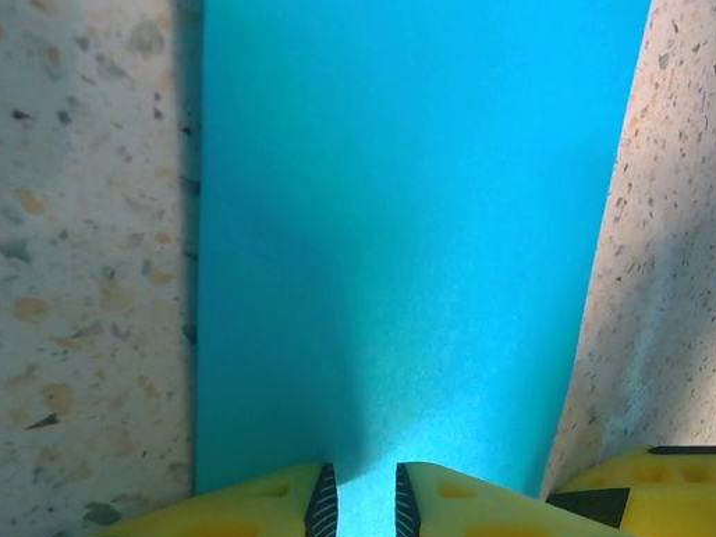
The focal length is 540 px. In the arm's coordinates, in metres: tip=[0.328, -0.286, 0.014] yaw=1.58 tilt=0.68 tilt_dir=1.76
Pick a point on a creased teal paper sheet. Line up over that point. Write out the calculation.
Creased teal paper sheet: pixel (415, 113)
Spot straight below the gripper: (348, 473)
Offset right in the image ≈ 0.014 m
Offset up in the image ≈ 0.061 m
Image right, in the arm's axes = (cos(yaw), sin(yaw)) = (cos(1.58), sin(1.58)) = (-0.009, 1.000)
Image up, in the arm's axes = (-sin(yaw), cos(yaw)) = (-1.000, -0.009)
Move = offset right · image right + offset up · image up = 0.014 · (-0.009, 1.000) + 0.061 · (-1.000, -0.009) = (-0.061, 0.013) m
Goal = tip + move = (0.328, -0.286) + (-0.061, 0.013) = (0.267, -0.273) m
Length of the move = √((-0.061)² + 0.013²) = 0.062 m
Lined up before moving (within 0.02 m)? 0.062 ≥ 0.02, so no
